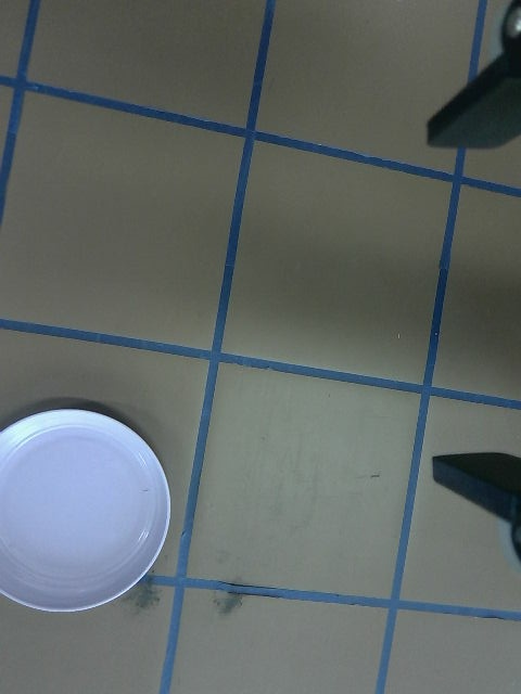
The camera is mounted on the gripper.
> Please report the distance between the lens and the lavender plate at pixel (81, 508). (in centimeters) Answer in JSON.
{"result_cm": 51.3}
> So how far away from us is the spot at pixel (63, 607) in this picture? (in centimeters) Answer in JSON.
{"result_cm": 49.0}
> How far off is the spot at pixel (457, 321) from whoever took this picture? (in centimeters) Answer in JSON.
{"result_cm": 56.6}
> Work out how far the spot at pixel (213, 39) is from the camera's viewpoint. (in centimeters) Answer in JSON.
{"result_cm": 53.3}
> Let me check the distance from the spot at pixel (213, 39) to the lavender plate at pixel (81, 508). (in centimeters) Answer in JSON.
{"result_cm": 51.0}
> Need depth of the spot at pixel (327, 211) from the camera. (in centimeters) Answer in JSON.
{"result_cm": 54.9}
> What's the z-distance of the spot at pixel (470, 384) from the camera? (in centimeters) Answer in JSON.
{"result_cm": 56.8}
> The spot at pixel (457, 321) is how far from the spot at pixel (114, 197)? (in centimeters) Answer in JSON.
{"result_cm": 39.8}
